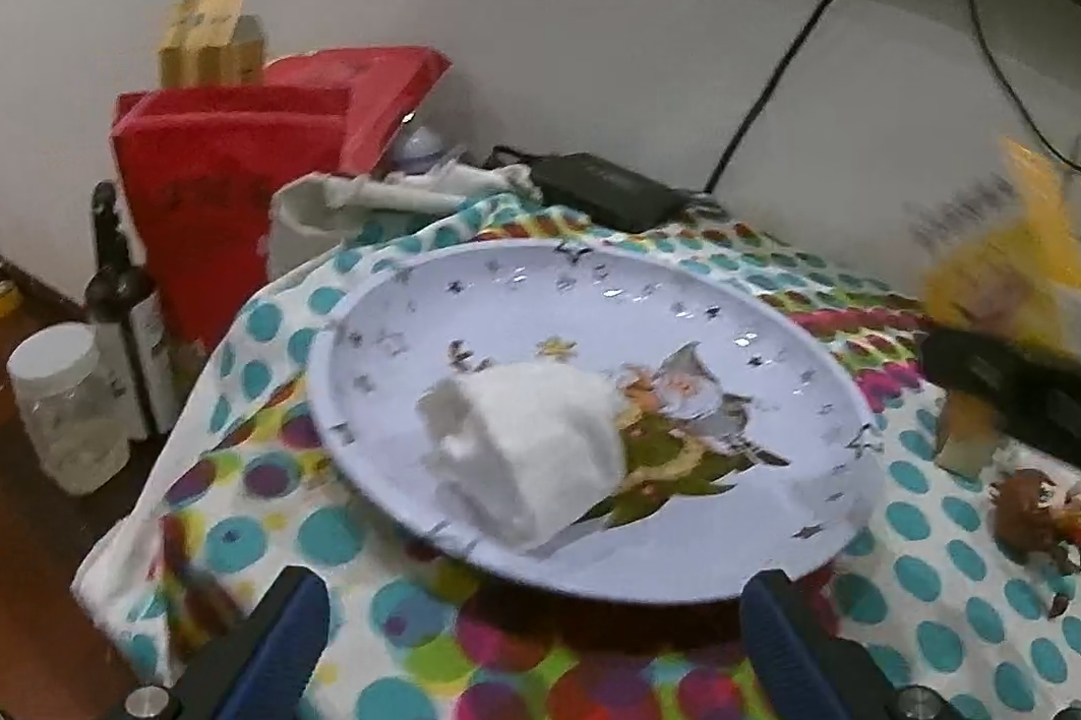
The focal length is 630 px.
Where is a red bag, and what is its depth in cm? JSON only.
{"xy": [206, 158], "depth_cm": 35.6}
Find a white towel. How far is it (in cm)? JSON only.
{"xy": [529, 442], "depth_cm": 20.1}
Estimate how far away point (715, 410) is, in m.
0.30
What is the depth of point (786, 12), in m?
0.42
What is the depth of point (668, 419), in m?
0.29
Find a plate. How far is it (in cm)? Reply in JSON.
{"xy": [755, 466], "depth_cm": 26.5}
